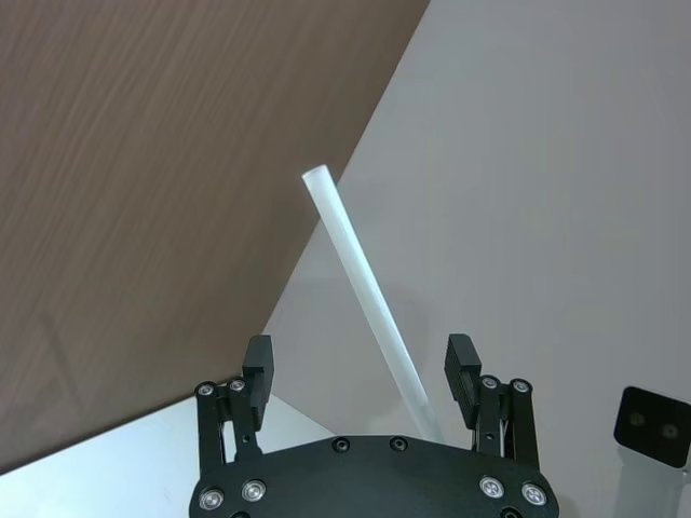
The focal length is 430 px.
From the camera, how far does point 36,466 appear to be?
0.395 meters

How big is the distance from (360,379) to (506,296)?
0.838ft

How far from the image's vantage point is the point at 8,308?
0.915ft

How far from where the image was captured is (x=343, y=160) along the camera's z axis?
2.243ft

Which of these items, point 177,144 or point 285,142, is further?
point 285,142

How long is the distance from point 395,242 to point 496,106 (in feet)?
0.776

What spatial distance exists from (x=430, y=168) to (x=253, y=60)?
12.33 inches

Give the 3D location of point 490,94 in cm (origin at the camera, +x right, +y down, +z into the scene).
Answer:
(20.0, -22.0, 59.0)

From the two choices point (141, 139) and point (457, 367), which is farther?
point (141, 139)

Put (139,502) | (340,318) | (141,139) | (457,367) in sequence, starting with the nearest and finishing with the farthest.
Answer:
(457,367), (141,139), (139,502), (340,318)

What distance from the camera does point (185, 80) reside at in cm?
33.4

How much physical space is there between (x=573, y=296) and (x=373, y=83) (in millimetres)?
413

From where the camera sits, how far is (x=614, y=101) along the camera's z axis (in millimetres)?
523

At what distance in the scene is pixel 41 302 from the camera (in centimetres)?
30.1

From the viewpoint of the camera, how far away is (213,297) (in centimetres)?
53.2

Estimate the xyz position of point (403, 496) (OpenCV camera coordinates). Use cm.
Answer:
(1.6, 6.8, 11.7)

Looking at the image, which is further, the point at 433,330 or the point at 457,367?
the point at 433,330

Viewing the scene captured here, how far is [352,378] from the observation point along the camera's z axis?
670 mm

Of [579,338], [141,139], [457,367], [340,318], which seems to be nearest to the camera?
[457,367]

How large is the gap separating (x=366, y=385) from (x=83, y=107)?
1.730 feet

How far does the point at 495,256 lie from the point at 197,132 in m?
0.407

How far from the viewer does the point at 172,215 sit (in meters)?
0.393

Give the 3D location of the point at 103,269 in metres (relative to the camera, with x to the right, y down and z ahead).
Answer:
(-0.197, 0.014, 0.342)
